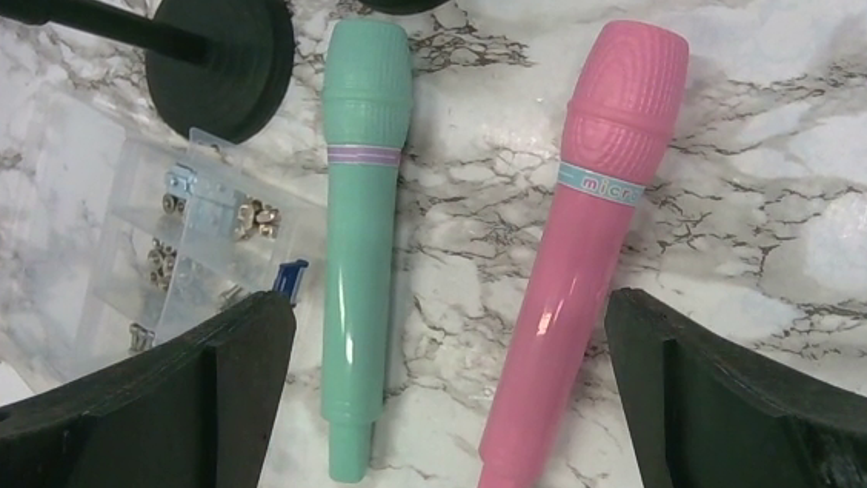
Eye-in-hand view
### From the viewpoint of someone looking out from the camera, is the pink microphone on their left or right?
right

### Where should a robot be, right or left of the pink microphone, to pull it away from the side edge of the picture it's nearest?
left

